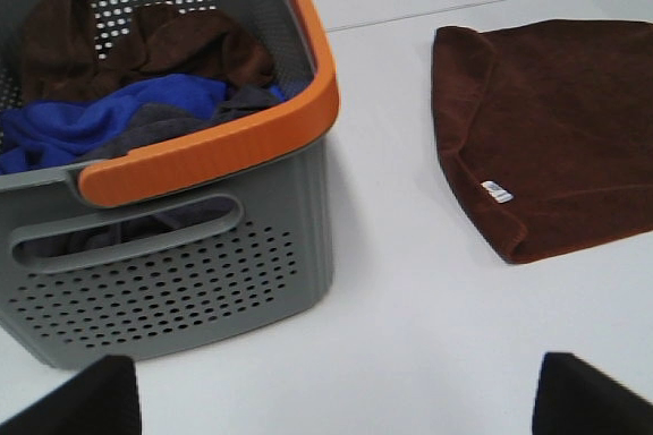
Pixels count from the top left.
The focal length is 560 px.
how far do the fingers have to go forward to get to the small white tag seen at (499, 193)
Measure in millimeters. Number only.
384

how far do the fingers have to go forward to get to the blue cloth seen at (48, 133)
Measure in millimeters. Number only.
351

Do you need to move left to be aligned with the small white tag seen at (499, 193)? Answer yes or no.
No.

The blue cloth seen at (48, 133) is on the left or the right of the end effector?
left

